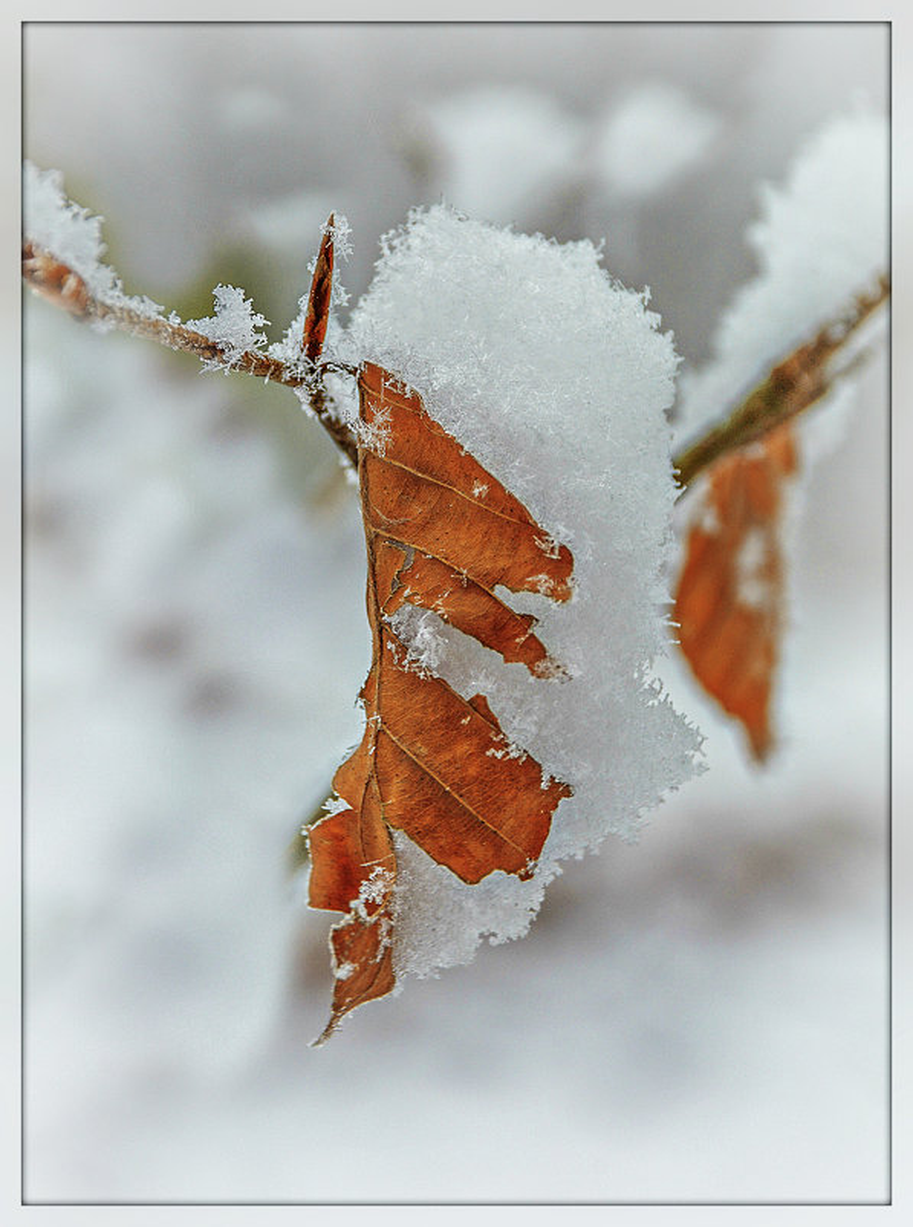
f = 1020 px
From the lens, the rust-colored leaf @ <415, 709> is about 7.8 cm away.
Seen from the camera, the spot at <500, 632> lies at a depth of 7.9 cm.
Looking through the camera, the spot at <245, 92> is about 11.4 cm away.
Looking at the spot at <852, 265> and the spot at <395, 657>, what sits nearer the lens is the spot at <395, 657>.
As the crow flies, the rust-colored leaf @ <415, 709> to the spot at <852, 265> is 7.4 cm.
The actual distance between the spot at <395, 657> and the spot at <500, 632> is close to 0.9 cm.
